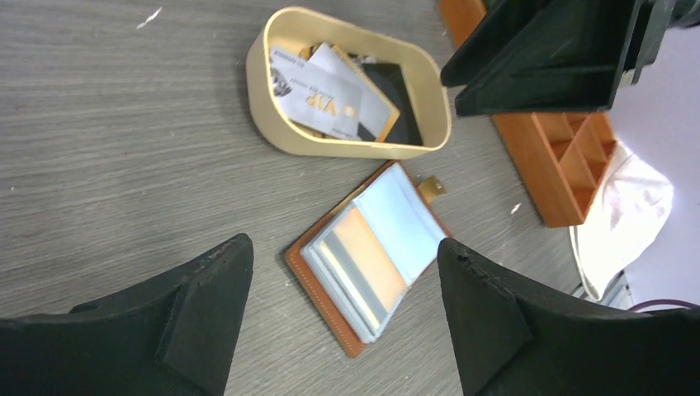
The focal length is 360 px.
- sensor-to-grey VIP card at pixel (319, 98) distance (meters): 0.28
- TCP lateral offset to the grey VIP card at pixel (319, 98) (meters): left 0.02
